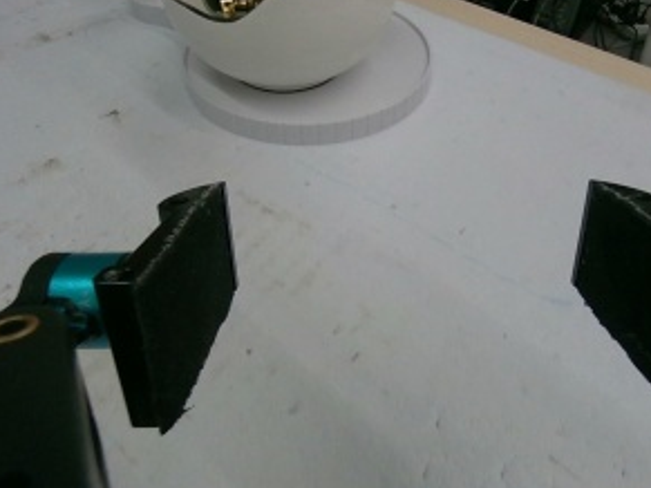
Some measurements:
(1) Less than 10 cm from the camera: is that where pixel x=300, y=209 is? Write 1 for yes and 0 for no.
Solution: 0
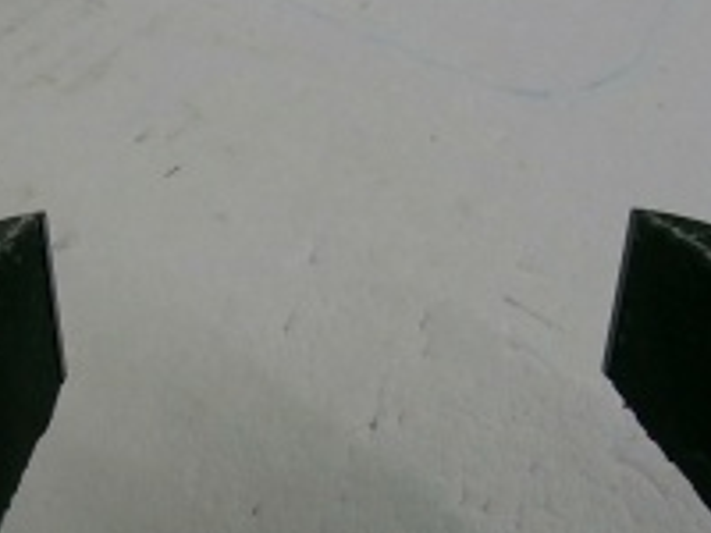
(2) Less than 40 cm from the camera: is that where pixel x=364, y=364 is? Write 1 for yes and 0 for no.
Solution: 1
